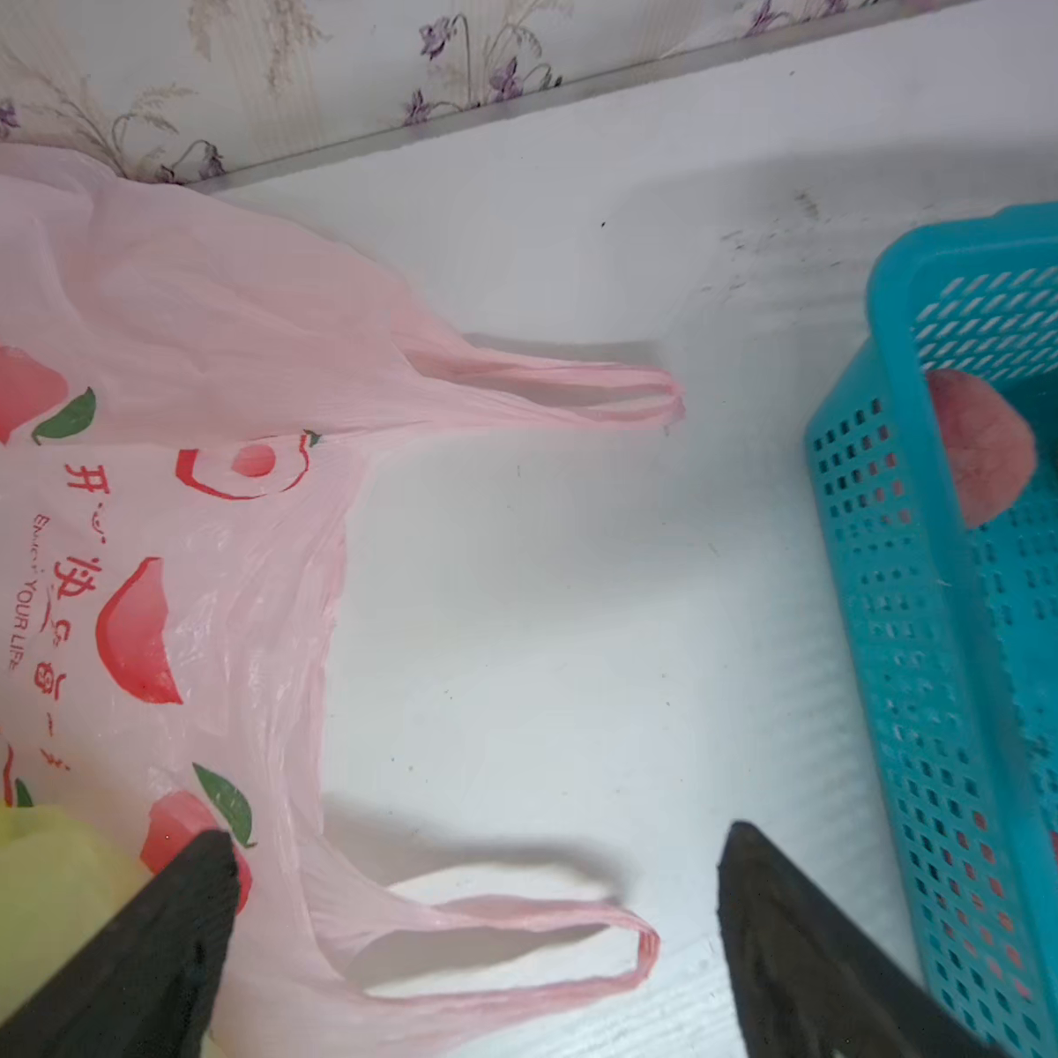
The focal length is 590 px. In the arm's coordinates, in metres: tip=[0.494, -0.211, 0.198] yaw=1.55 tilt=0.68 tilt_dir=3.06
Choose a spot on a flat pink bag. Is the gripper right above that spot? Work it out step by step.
Flat pink bag: pixel (9, 458)
Spot straight below the gripper: (461, 728)
Offset right in the image ≈ -0.199 m
Offset up in the image ≈ 0.111 m
Image right, in the arm's axes = (cos(yaw), sin(yaw)) = (cos(1.55), sin(1.55)) = (0.021, 1.000)
Image up, in the arm's axes = (-sin(yaw), cos(yaw)) = (-1.000, 0.021)
Move = offset right × image right + offset up × image up = -0.199 × (0.021, 1.000) + 0.111 × (-1.000, 0.021) = (-0.115, -0.197) m
Target = tip + move = (0.494, -0.211) + (-0.115, -0.197) = (0.379, -0.408) m
Length of the move = √((-0.115)² + (-0.197)²) = 0.228 m
Lined up (within 0.02 m)? 0.228 ≥ 0.02, so no
